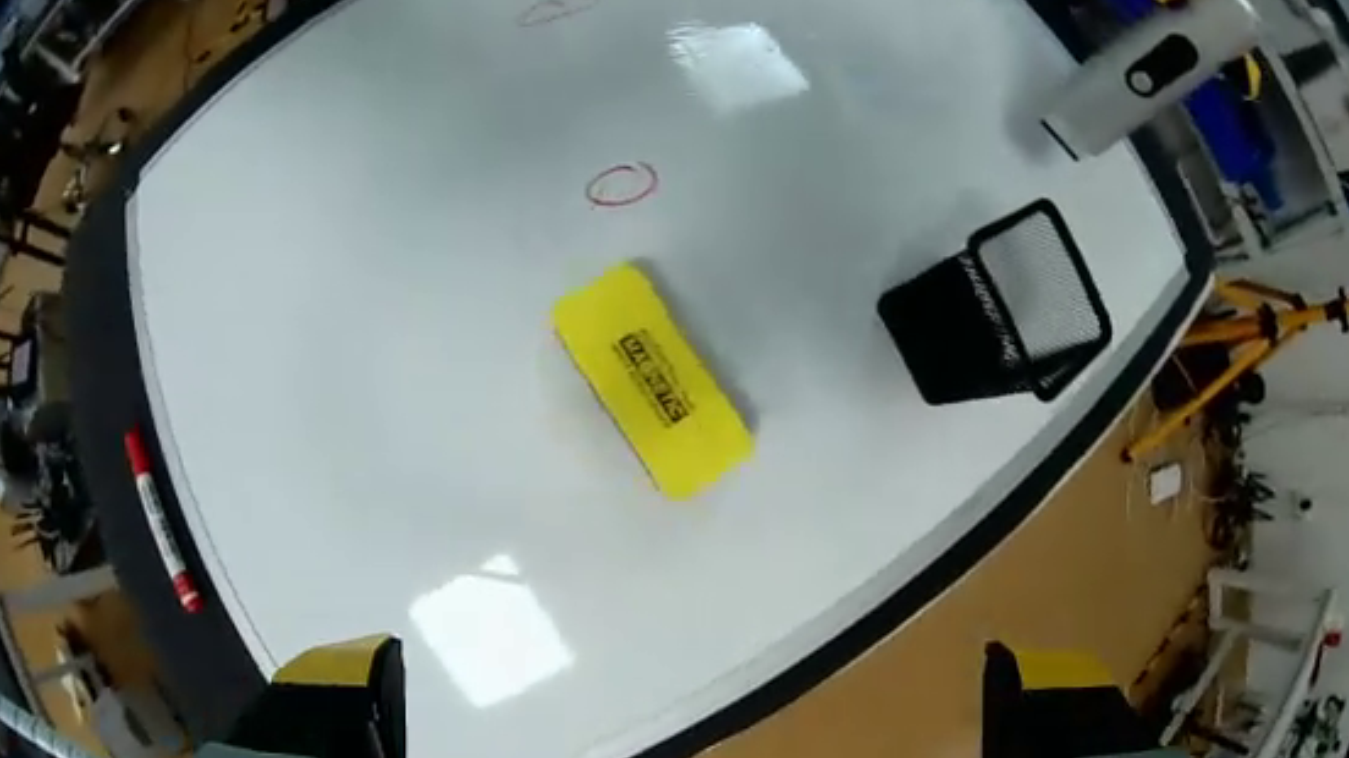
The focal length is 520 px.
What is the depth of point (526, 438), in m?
0.250
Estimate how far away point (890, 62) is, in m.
0.294
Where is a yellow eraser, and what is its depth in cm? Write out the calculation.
Position in the image: (624, 341)
Endpoints: (587, 284), (716, 477)
Size in the image = sqrt((716 - 587)**2 + (477 - 284)**2) = 232 px
Actual size ~ 10.9 cm
Distance = focal length * actual size / size in the image = 520 * 10.9 / 232 = 24.4 cm
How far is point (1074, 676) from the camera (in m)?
0.065
